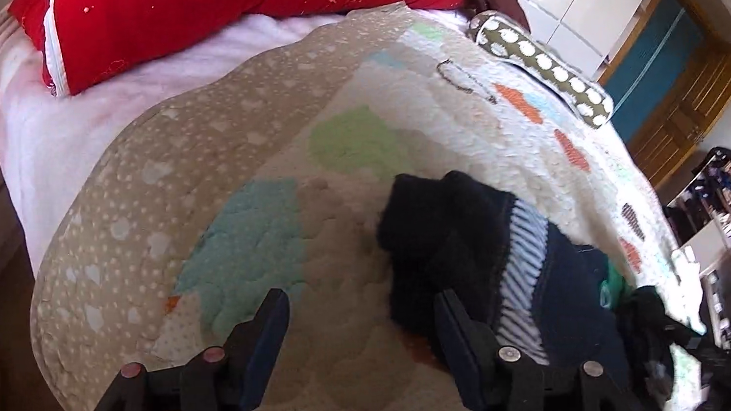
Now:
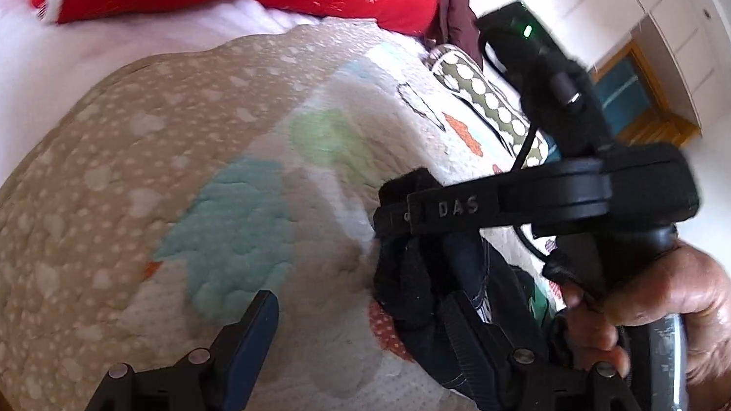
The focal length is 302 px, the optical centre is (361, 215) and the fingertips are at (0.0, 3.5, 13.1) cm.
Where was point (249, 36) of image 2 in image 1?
[262, 53]
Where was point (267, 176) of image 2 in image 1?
[279, 196]
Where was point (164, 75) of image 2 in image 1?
[171, 119]
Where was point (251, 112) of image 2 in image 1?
[263, 133]
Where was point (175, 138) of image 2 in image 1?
[183, 179]
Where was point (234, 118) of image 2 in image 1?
[244, 144]
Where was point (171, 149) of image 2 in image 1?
[179, 190]
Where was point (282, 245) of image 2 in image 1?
[295, 265]
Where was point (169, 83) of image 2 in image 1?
[176, 126]
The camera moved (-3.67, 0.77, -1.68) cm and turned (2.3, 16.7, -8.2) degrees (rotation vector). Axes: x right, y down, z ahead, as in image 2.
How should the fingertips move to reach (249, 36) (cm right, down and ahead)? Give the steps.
Match in image 1: (262, 53)
Lens distortion: too large to triangulate
Depth by eye ~ 24.4 cm
Right of the camera ~ -11.0 cm
Down from the camera ~ -17.7 cm
Offset = (right, down, depth) - fingertips = (-11.0, -17.7, 24.4) - (0.0, 3.5, 13.1) = (-11.0, -21.2, 11.3) cm
Would closing now pinch that exact spot? no
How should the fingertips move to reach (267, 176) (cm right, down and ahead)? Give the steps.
Match in image 1: (279, 196)
Lens distortion: small
With the camera's turn undone = (279, 196) rotated by (-2.3, -16.7, 8.2) degrees = (177, 187)
Disparity in x = 177 - 267 = -90 px
Pixels from centre = 177 - 361 = -184 px
Depth = (focal length * move right - pixels from centre * move ahead) / disparity = (302 * (-3.67) - (-184) * (-1.68)) / (-90) = (-1108.34 - 309.12) / (-90) = -1417.46 / (-90) = 15.7 cm
Right of the camera ~ -5.1 cm
Down from the camera ~ -2.1 cm
Offset = (right, down, depth) - fingertips = (-5.1, -2.1, 15.7) - (0.0, 3.5, 13.1) = (-5.1, -5.6, 2.6) cm
Would closing now pinch that exact spot? no
